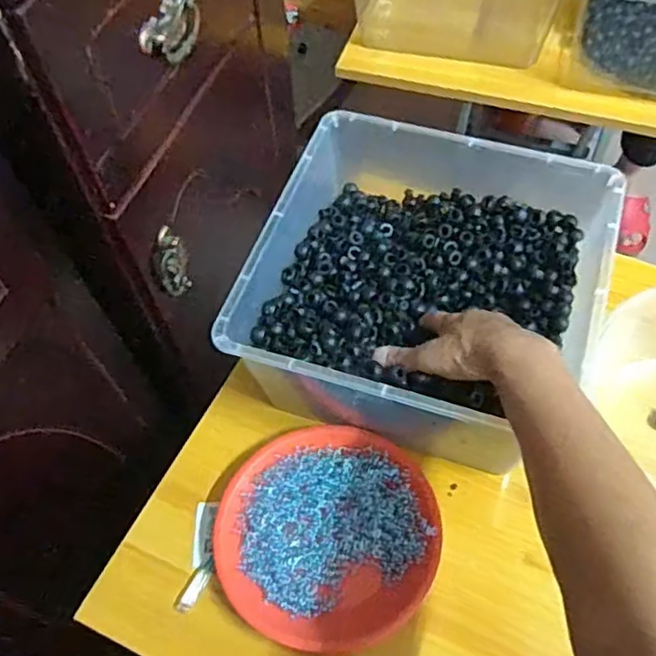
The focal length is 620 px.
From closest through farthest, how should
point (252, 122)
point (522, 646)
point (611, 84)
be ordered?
1. point (522, 646)
2. point (252, 122)
3. point (611, 84)

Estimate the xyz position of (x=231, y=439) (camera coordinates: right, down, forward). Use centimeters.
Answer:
(-9.6, 11.3, 61.1)

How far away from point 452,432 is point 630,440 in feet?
0.590

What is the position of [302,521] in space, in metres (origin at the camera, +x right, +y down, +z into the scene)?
(-0.023, 0.176, 0.543)

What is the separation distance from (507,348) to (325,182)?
304 mm

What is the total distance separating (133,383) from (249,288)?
0.229 meters

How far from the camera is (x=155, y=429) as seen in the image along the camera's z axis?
749mm

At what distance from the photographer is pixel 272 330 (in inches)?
22.57

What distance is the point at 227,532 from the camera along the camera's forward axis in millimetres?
538

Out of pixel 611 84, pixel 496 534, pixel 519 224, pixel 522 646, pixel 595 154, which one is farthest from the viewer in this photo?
pixel 595 154

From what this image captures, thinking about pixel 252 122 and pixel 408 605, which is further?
pixel 252 122

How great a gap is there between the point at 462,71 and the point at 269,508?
717 millimetres

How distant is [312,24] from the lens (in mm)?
1852

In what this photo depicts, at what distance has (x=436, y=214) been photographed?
66.6 centimetres

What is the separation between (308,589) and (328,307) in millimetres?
260

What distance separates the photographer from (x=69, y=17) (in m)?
0.439

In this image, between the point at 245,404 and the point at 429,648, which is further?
the point at 245,404

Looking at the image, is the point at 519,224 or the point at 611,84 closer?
the point at 519,224

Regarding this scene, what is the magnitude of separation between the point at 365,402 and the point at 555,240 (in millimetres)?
253

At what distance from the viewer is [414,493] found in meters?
0.544

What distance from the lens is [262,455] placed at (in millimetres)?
572

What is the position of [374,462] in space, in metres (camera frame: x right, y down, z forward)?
(0.043, 0.126, 0.563)

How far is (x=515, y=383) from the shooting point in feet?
1.405
